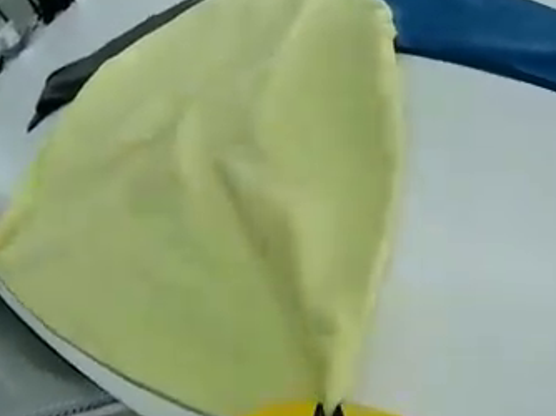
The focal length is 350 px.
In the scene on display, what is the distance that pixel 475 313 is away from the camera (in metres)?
0.11

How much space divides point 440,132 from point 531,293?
0.280ft

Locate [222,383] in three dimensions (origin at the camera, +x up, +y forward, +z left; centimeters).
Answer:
(-7.2, 13.3, 2.5)

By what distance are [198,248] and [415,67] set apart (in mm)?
152

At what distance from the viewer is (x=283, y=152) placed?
0.18 m

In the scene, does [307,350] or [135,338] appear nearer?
[307,350]

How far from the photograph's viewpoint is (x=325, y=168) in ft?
0.54

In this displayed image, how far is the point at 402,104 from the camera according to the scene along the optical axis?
6.61 inches

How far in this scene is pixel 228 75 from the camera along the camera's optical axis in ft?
0.76

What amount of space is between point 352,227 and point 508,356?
0.269ft

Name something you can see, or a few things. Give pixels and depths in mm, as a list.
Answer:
- blue sleeve [543,57]: 153 mm

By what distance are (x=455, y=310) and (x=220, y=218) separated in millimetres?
113

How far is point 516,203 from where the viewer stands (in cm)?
12.2

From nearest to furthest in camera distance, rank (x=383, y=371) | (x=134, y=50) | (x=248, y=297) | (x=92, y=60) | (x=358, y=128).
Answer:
(x=383, y=371), (x=248, y=297), (x=358, y=128), (x=134, y=50), (x=92, y=60)

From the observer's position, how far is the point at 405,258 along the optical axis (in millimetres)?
131

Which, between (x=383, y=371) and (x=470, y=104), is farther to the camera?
(x=470, y=104)

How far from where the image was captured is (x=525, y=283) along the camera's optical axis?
0.11 m

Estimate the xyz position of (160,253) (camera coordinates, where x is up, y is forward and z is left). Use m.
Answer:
(-0.023, 0.174, 0.061)
